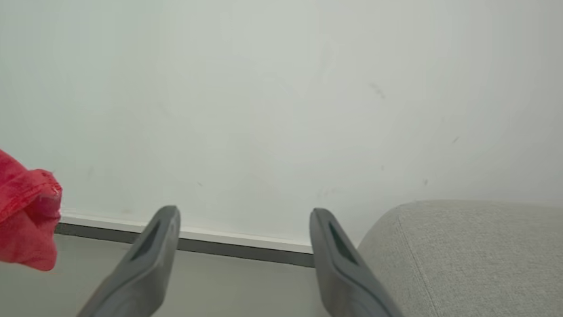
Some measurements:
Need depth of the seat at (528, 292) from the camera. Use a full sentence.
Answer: The seat at (528, 292) appears at a camera distance of 0.294 meters.
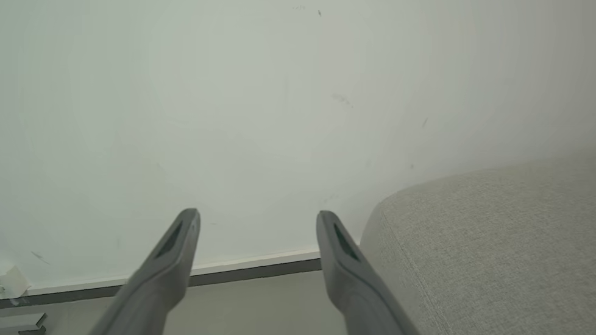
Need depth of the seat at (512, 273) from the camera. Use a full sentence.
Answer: The seat at (512, 273) appears at a camera distance of 0.266 meters.
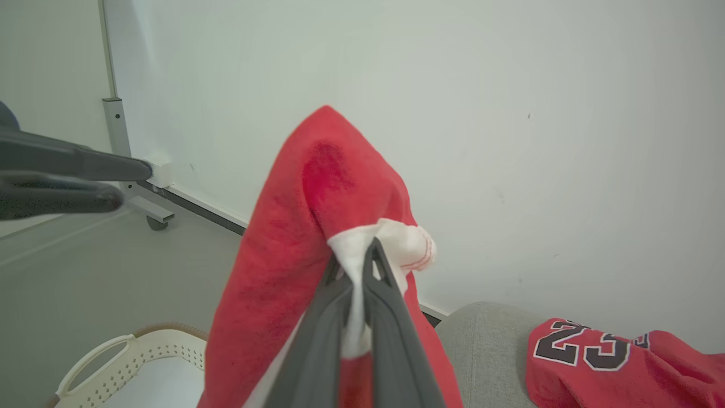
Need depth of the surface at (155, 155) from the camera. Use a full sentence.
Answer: The surface at (155, 155) appears at a camera distance of 0.960 meters.
